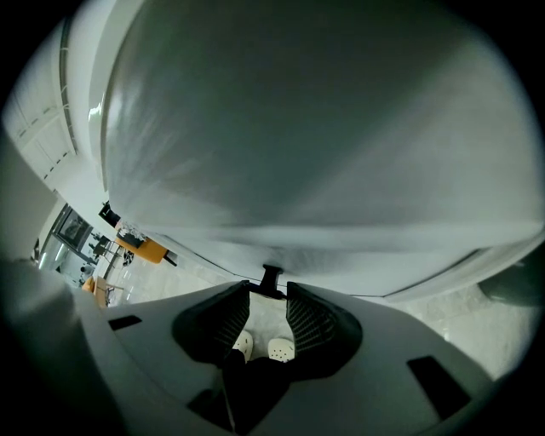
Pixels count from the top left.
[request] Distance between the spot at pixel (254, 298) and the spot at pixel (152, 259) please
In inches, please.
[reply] 37.6 in
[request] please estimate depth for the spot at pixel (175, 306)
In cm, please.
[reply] 4.8 cm
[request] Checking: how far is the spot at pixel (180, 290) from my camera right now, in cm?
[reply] 90.2 cm
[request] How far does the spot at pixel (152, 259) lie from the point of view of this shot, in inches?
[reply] 33.2 in
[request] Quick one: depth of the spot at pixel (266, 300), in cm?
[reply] 57.1 cm
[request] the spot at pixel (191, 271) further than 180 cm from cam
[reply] no
